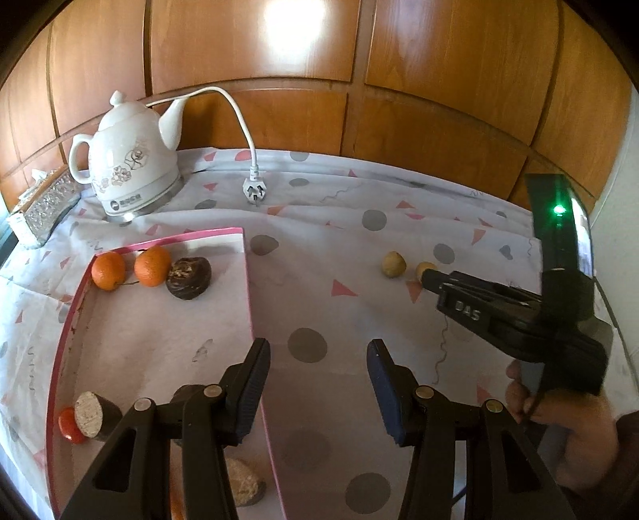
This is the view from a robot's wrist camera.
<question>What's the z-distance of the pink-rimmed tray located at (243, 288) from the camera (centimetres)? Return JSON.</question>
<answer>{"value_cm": 21.0}</answer>
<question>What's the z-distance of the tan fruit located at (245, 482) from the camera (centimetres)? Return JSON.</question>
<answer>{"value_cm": 9.3}</answer>
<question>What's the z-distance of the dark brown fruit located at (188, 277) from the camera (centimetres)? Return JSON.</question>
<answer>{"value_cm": 18.6}</answer>
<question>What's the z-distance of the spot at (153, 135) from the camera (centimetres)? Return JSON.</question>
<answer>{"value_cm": 23.8}</answer>
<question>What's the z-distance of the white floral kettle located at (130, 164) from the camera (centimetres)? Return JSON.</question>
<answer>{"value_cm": 22.9}</answer>
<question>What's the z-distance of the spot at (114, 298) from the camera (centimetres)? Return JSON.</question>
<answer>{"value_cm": 18.6}</answer>
